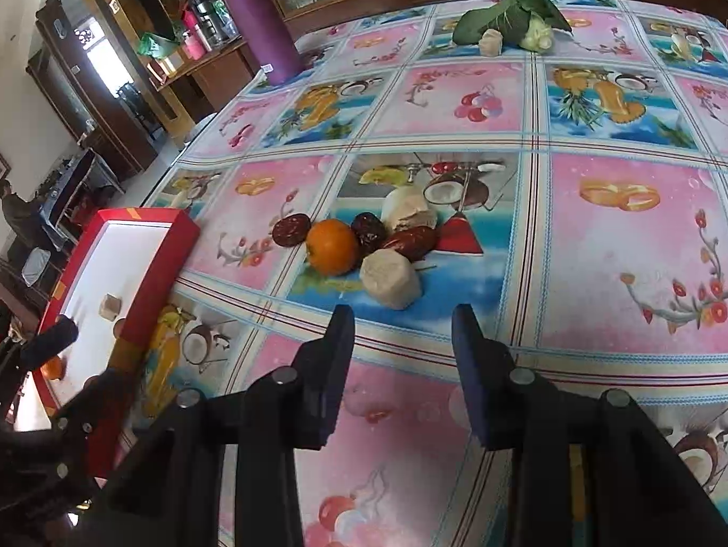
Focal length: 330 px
A horizontal line sweeps up the photo from the bottom edge. Which of the orange at <331, 243> or the purple bottle at <258, 19> does it touch first? the orange
Moving your eyes downward from the top of the picture, which do you hit first: the orange at <331, 243> or the purple bottle at <258, 19>? the purple bottle
